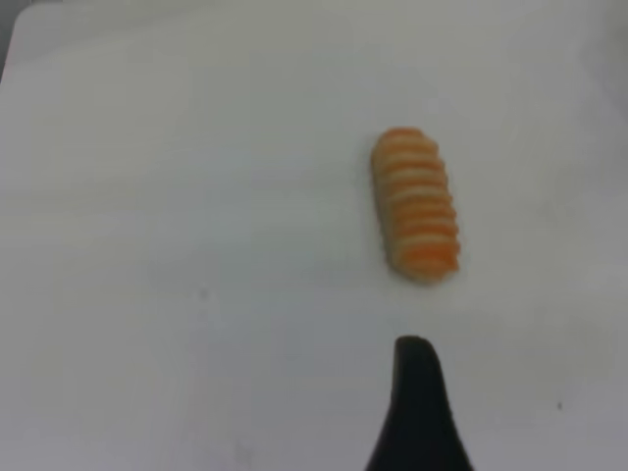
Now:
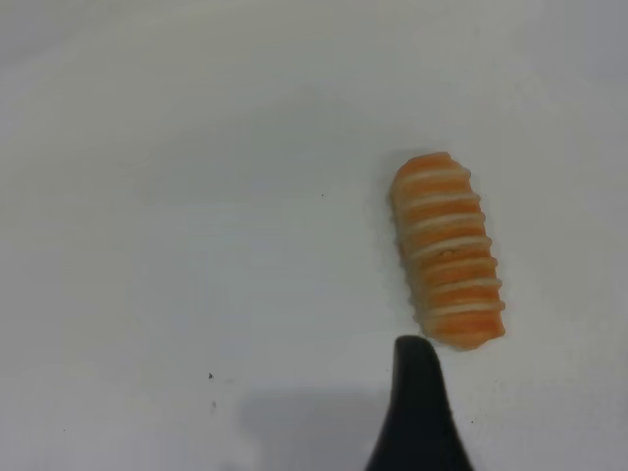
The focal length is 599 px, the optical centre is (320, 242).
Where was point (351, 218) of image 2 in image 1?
[337, 179]
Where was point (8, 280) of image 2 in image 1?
[38, 204]
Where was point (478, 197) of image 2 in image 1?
[442, 163]
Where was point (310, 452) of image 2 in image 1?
[284, 359]
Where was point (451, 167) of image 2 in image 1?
[422, 137]
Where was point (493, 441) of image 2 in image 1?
[445, 361]
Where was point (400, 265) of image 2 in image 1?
[376, 217]
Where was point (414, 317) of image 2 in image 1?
[385, 259]
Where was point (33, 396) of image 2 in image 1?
[45, 297]
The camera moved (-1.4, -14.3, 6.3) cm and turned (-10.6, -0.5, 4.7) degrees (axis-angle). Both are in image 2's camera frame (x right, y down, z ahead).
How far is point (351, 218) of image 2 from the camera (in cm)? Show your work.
Match in image 1: (337, 179)
Lens distortion: small
With the camera's turn undone = (337, 179) rotated by (10.6, 0.5, -4.7) degrees = (333, 62)
Shift in y = 62 - 218 = -156 px
Pixels from centre = 62 - 242 = -180 px
Depth = (focal length * move down - pixels from centre * move ahead) / shift = (599 * (-14.3) - (-180) * 6.3) / (-156) = (-8565.7 - (-1134)) / (-156) = -7431.7 / (-156) = 47.6 cm
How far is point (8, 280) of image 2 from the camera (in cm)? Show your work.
Match in image 1: (38, 204)
Lens distortion: small
With the camera's turn undone = (38, 204) rotated by (10.6, 0.5, -4.7) degrees = (30, 115)
Shift in y = 115 - 280 = -165 px
Pixels from centre = 115 - 242 = -127 px
Depth = (focal length * move down - pixels from centre * move ahead) / shift = (599 * (-14.3) - (-127) * 6.3) / (-165) = (-8565.7 - (-800.1)) / (-165) = -7765.6 / (-165) = 47.1 cm
